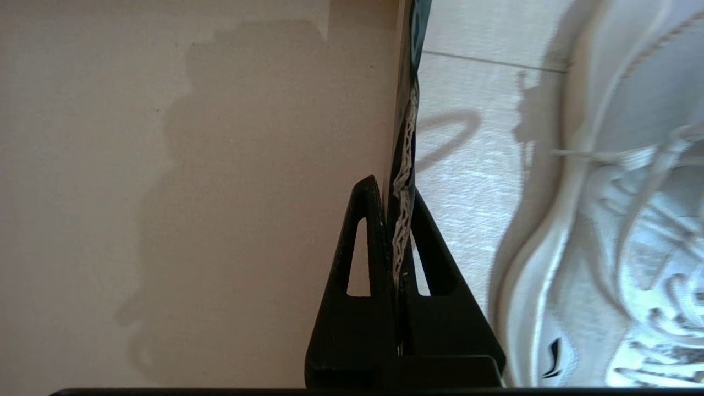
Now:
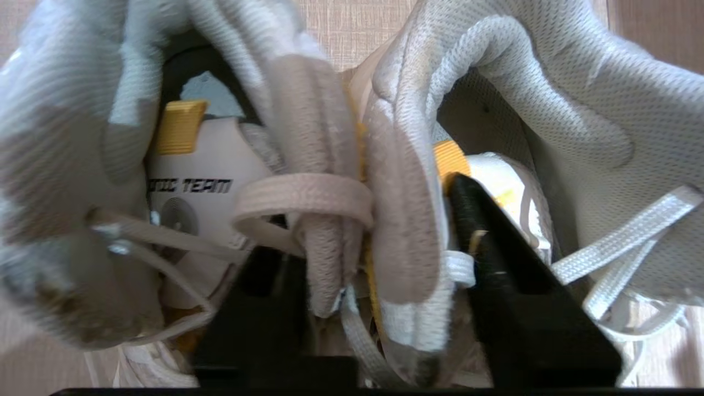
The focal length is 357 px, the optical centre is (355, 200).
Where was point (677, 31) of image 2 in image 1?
out of view
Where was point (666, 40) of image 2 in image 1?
out of view
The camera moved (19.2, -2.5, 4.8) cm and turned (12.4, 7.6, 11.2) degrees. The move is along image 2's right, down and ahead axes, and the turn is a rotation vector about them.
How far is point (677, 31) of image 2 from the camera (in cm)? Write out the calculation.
Same point in image 1: out of view, so can't triangulate
Estimated depth ≈ 23.1 cm
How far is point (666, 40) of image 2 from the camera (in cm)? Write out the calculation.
Same point in image 1: out of view, so can't triangulate
Estimated depth ≈ 22.9 cm
